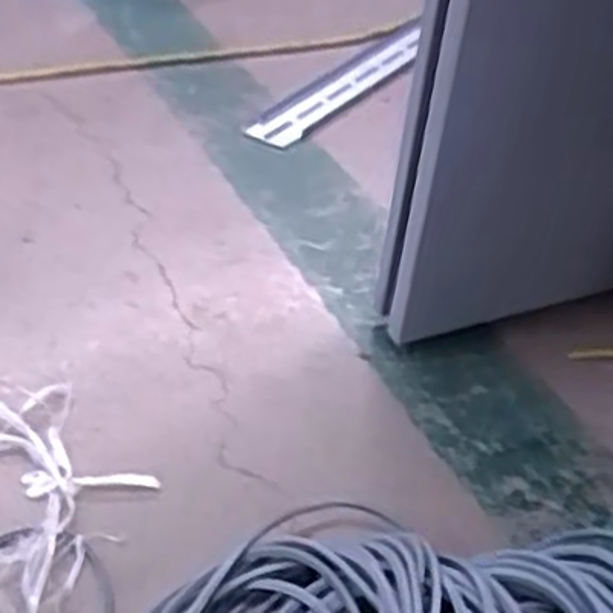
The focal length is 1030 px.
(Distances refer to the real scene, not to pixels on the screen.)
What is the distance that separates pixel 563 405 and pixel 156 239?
1.626 feet

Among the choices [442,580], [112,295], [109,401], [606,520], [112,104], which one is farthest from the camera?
[112,104]

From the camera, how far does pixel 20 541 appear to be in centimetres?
83.5

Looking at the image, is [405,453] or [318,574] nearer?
[318,574]

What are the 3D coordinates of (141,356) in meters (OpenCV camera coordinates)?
(-0.168, 0.053, 1.048)

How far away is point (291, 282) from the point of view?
3.731 ft

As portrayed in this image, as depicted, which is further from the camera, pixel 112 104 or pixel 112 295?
pixel 112 104

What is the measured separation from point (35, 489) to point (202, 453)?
0.495 feet

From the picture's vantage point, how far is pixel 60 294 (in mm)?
1120

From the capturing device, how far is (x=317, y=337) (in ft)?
3.49

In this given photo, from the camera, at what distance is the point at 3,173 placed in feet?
4.16

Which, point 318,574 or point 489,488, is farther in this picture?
point 489,488

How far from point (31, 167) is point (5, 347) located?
302mm

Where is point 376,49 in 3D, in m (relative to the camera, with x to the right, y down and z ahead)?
(0.099, -0.356, 1.517)

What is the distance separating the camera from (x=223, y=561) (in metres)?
0.81

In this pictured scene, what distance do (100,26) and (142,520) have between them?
39.52 inches

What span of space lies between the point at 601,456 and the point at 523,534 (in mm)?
128

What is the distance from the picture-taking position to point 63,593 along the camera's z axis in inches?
31.49

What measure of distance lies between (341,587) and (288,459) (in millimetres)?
172

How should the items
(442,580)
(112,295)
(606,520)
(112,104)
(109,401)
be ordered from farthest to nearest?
1. (112,104)
2. (112,295)
3. (109,401)
4. (606,520)
5. (442,580)

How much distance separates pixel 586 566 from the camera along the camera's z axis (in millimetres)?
763

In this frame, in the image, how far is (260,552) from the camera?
80.3 cm

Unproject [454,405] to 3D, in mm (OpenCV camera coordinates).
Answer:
(141, 96, 979)
